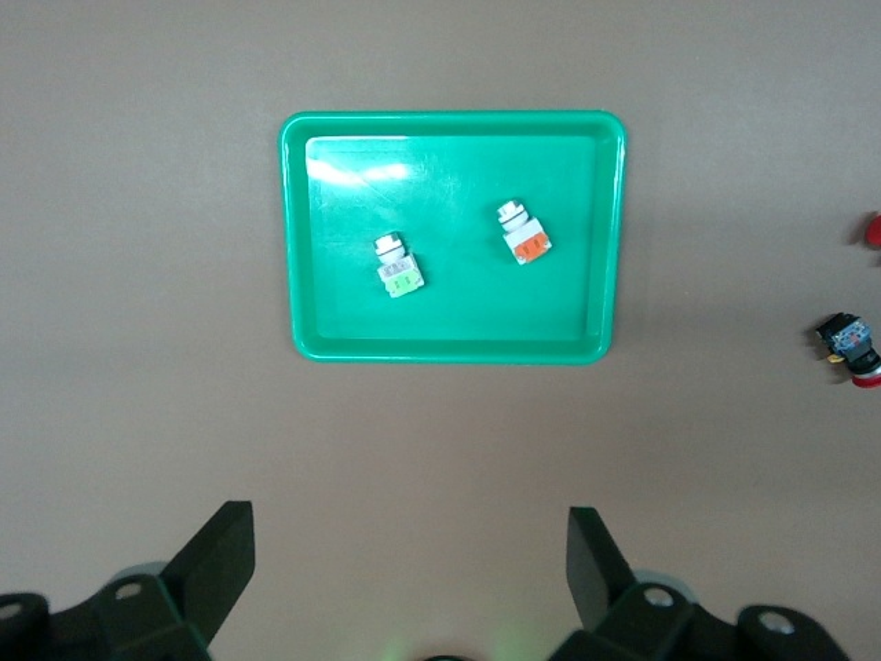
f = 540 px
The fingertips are 42.8 centimetres off the table.
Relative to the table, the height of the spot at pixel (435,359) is 2.4 centimetres.
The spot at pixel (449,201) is 0.0 centimetres above the table.
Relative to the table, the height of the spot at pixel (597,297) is 1.5 centimetres.
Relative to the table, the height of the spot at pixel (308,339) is 1.6 centimetres.
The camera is 56.9 centimetres above the table.
